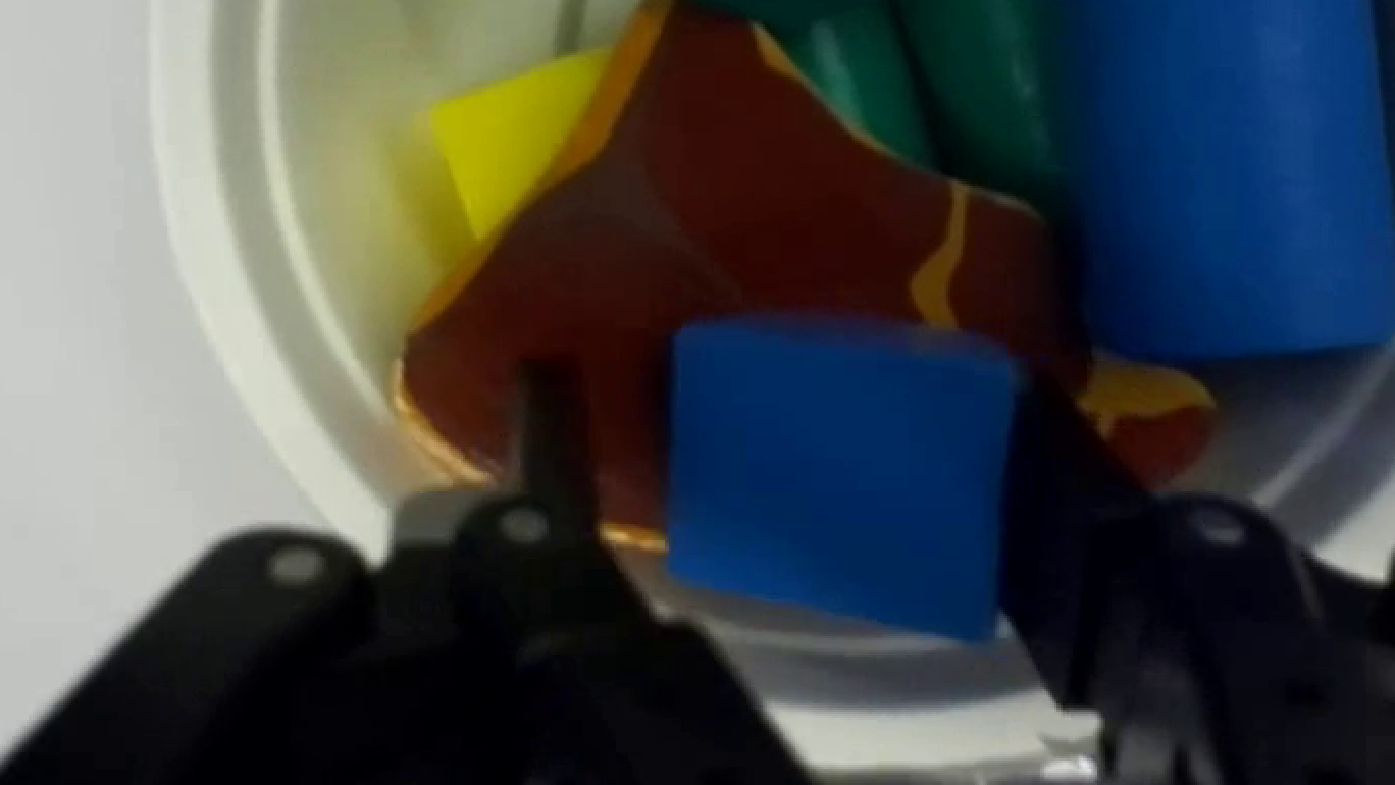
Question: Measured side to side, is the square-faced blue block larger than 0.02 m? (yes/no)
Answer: yes

